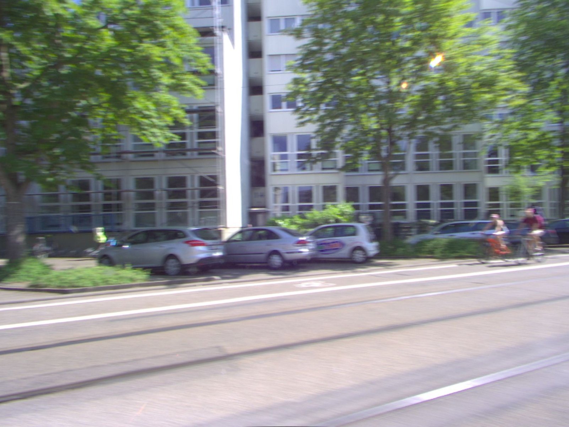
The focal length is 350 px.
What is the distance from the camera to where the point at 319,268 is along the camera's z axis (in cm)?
1214

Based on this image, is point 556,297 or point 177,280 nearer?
point 556,297

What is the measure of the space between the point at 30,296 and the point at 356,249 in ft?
31.6

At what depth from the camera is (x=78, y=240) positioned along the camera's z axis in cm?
1782

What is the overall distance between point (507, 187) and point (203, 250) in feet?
98.6

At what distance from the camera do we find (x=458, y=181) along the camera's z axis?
88.5 ft

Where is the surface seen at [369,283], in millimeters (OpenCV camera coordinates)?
(2063, 1650, 8481)

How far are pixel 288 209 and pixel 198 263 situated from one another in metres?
16.4

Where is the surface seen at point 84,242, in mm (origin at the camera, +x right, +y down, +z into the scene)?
(-10256, 1452, 17825)

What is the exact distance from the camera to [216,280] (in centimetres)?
931

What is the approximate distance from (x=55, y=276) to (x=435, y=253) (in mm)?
12846

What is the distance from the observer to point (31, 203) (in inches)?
794

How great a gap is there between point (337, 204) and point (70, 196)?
56.3 ft

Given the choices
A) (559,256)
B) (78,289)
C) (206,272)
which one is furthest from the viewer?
(559,256)

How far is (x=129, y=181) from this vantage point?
767 inches

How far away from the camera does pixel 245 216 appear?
24.8 meters

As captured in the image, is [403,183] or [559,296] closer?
[559,296]

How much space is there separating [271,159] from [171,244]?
55.1 feet

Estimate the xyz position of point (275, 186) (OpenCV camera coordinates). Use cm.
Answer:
(-67, -196, 2615)

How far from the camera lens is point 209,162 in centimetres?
1928

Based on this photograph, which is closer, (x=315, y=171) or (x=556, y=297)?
(x=556, y=297)

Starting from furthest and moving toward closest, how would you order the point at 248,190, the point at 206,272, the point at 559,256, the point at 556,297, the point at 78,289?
1. the point at 248,190
2. the point at 559,256
3. the point at 206,272
4. the point at 78,289
5. the point at 556,297

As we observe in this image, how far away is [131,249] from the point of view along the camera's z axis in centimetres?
1080
